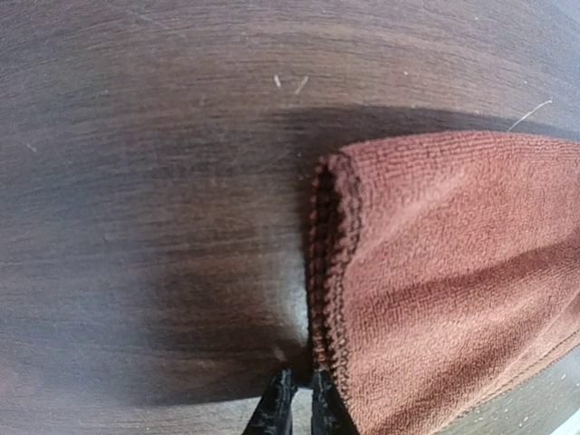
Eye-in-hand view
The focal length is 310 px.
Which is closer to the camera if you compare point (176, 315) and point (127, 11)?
For point (176, 315) versus point (127, 11), closer to the camera is point (127, 11).
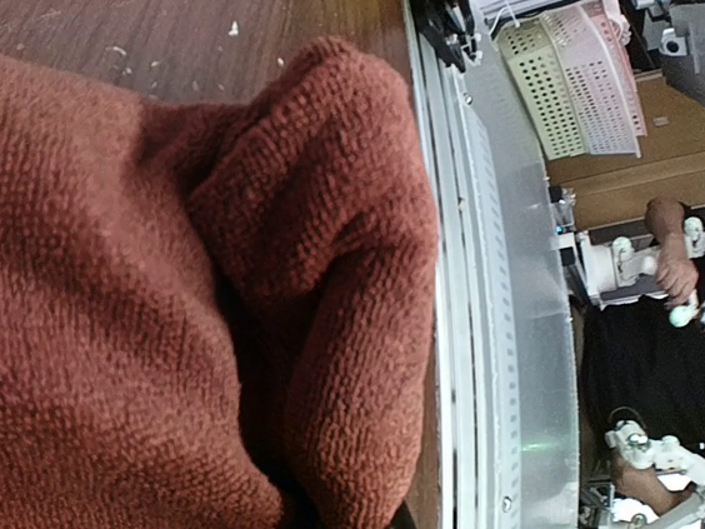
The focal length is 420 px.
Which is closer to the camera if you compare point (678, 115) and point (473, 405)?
For point (678, 115) versus point (473, 405), closer to the camera is point (473, 405).
